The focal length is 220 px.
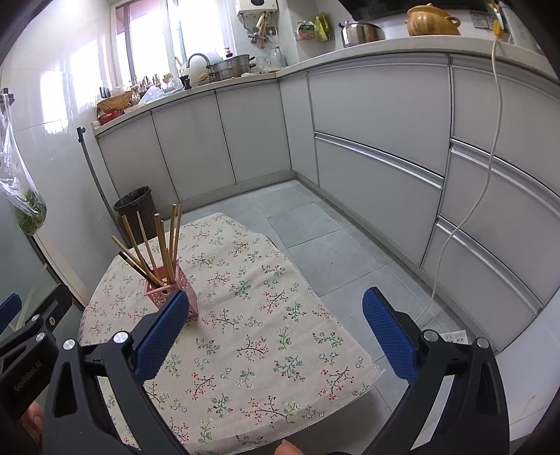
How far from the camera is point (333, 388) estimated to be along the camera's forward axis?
0.252 m

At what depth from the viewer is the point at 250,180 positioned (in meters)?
1.451

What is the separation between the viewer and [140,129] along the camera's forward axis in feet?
3.285

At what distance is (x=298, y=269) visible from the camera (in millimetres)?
840

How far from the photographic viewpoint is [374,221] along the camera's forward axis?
811mm

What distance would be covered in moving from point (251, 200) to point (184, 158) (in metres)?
0.516

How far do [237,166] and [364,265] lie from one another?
100.1 cm

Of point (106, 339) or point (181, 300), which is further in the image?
point (106, 339)

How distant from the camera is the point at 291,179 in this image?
1.553 meters

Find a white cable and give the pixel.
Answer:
[467,217]

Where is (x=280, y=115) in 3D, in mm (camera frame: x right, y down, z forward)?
(30, -756, 1265)

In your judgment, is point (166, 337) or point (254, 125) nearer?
point (166, 337)

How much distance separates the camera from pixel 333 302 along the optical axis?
0.683 metres

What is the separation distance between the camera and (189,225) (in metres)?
0.685

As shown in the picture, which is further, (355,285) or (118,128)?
(118,128)

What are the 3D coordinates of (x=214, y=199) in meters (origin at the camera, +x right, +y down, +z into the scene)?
(-0.427, -0.219, 1.425)

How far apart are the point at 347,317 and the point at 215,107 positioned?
1.274 m

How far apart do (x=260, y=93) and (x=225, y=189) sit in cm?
68.5
